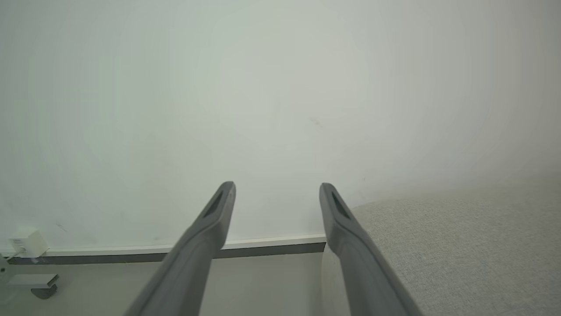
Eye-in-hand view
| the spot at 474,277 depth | 8.2in |
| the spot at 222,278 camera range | 26.4in |
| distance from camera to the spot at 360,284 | 2.5in |
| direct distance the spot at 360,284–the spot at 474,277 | 9.4in |
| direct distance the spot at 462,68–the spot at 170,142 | 29.3in |
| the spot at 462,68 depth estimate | 18.8in |
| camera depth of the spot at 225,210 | 3.5in |
